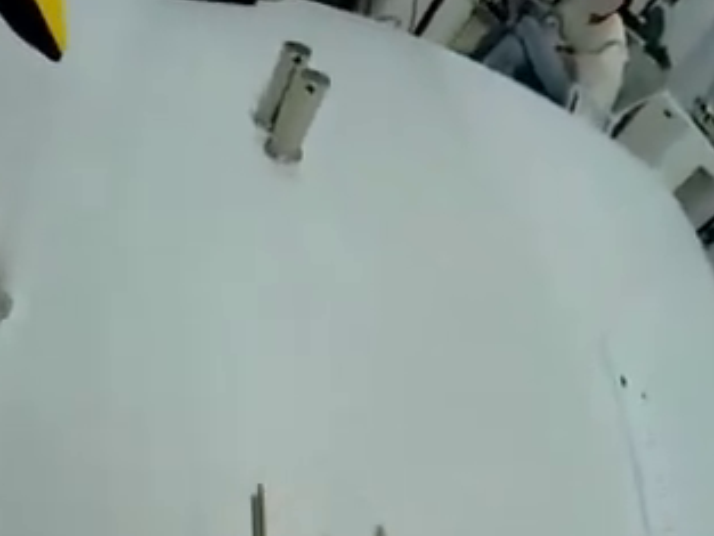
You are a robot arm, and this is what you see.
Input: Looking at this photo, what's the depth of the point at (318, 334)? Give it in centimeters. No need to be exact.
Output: 24 centimeters from the camera.
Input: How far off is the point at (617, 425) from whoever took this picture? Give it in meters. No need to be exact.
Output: I'd estimate 0.33 meters.
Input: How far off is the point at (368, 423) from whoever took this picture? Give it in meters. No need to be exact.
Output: Around 0.23 meters.
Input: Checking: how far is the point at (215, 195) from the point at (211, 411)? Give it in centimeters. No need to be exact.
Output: It's about 13 centimeters.
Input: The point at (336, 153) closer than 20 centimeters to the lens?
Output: no
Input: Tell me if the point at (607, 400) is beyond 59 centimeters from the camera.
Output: no
